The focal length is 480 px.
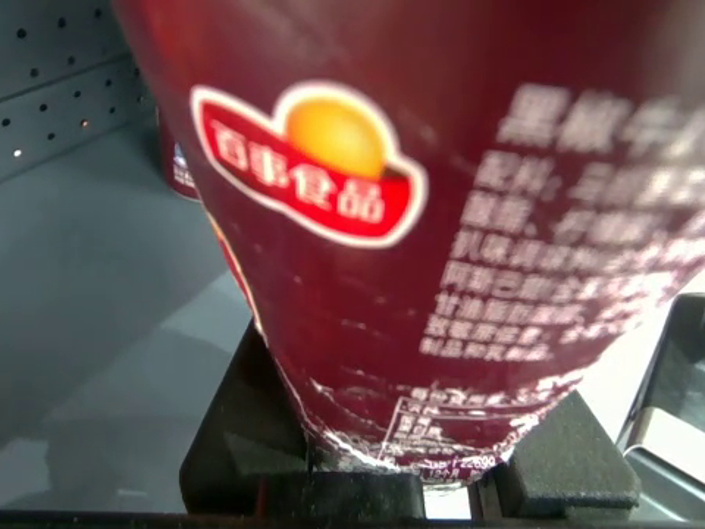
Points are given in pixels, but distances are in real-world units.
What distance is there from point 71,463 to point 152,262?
0.13 m

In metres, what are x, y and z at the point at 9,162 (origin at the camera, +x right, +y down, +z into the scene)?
(-0.217, -0.065, 0.296)

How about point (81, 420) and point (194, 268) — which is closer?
point (81, 420)

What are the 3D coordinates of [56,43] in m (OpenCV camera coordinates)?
(-0.176, -0.131, 0.279)

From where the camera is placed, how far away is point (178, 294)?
0.29 meters

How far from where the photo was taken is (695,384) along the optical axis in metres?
0.45

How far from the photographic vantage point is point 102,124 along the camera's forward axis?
1.124 ft

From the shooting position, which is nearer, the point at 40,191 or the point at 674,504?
the point at 40,191

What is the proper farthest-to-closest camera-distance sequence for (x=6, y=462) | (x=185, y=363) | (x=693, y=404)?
(x=693, y=404)
(x=185, y=363)
(x=6, y=462)

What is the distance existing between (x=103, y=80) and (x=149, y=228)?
108mm

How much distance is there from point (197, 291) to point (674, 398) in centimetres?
42.7

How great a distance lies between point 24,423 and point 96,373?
0.04 metres

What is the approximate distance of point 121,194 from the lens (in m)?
0.33

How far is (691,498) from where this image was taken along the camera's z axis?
1.260ft

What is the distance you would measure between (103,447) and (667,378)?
1.553ft

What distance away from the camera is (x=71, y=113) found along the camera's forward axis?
31.6cm

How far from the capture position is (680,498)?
0.39 metres

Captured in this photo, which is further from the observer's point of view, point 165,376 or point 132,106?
point 132,106

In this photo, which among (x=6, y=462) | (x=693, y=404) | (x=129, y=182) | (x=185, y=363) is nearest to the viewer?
(x=6, y=462)

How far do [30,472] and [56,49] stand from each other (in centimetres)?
23.6

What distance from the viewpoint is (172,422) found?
0.25m

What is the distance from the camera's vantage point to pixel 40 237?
0.935ft

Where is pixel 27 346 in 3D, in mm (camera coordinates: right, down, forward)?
(-170, 43, 244)
